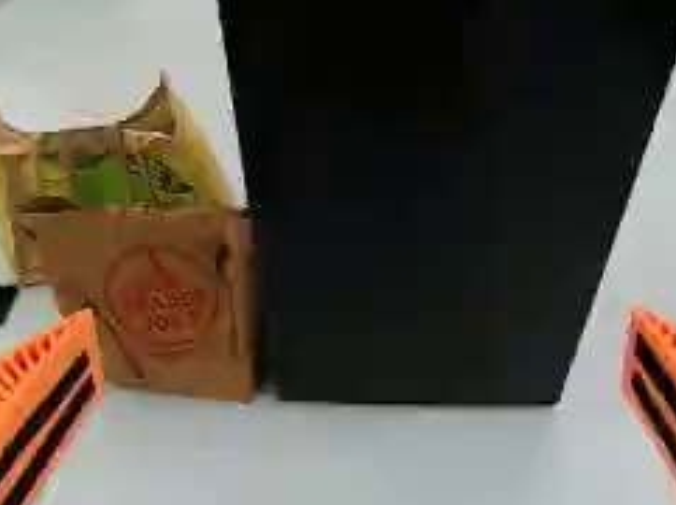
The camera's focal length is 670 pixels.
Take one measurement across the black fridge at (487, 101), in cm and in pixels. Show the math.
Physical size ≈ 43.9 cm
Opposite edges: (235, 99), (661, 104)
Size in the image = √((661 - 235)² + (104 - 99)²) = 426 px
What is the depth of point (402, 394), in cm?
103.5
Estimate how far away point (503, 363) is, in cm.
98.1
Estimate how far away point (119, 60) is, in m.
1.870
